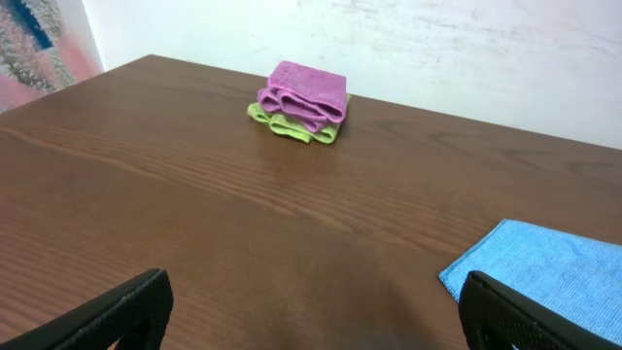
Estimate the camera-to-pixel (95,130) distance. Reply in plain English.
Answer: Measured from the camera, pixel (95,130) is 43.1 cm away.
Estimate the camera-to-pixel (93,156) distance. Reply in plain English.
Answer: Measured from the camera, pixel (93,156) is 38.8 cm away.
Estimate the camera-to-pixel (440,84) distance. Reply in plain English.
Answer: Measured from the camera, pixel (440,84) is 59.1 cm away.
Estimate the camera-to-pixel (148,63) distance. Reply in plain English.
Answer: Measured from the camera, pixel (148,63) is 64.1 cm away.
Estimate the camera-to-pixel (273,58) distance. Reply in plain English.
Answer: Measured from the camera, pixel (273,58) is 66.5 cm away.
